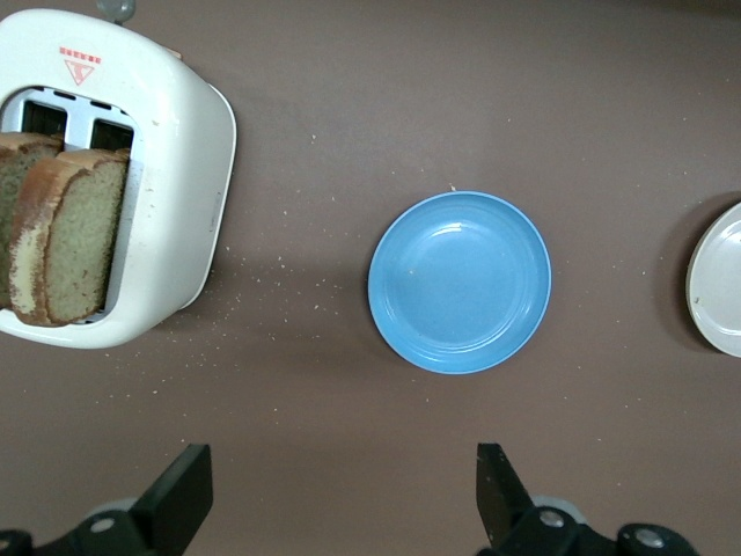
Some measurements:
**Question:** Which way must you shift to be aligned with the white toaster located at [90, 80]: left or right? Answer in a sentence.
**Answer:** Horizontally, the white toaster located at [90, 80] is offset from the gripper to the left.

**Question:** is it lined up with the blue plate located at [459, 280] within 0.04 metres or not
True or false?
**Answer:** False

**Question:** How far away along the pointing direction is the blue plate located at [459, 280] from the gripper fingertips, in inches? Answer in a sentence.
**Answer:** Counting only the direction the gripper points, the blue plate located at [459, 280] is ahead of the jaw tips by 13.1 inches.

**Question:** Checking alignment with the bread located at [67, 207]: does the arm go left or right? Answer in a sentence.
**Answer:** The bread located at [67, 207] is positioned to the gripper's left.

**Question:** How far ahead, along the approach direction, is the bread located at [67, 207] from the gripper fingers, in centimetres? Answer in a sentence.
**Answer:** To be level with the bread located at [67, 207], the gripper must still advance 8.5 centimetres.

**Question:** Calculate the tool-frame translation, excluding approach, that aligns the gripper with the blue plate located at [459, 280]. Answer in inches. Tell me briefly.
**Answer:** Shift 4.0 inches to the right and 1.4 inches up.

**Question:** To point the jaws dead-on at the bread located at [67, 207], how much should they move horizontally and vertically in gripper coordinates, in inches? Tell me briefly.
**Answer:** You'd move 6.1 inches to the left and 3.8 inches up.

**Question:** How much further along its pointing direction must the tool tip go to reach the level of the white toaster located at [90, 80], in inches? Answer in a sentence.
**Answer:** The along-axis distance from the fingertips to the white toaster located at [90, 80] works out to 5.2 inches.

